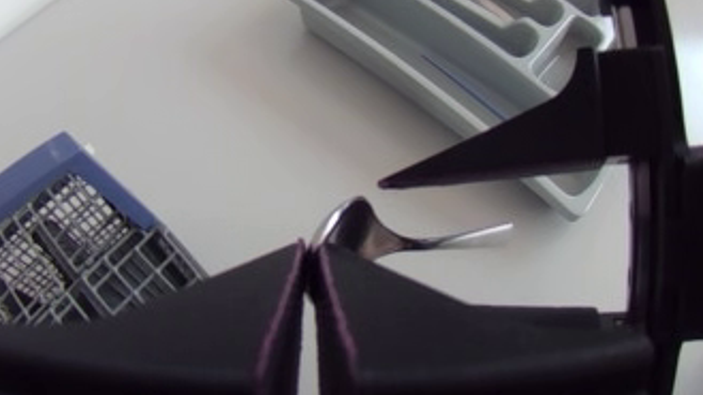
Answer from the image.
Pixel column 505, row 171 lies at roughly 13.3cm from the camera.
Pixel column 558, row 299 lies at roughly 36.6cm from the camera.
Pixel column 366, row 50 lies at roughly 41.9cm from the camera.
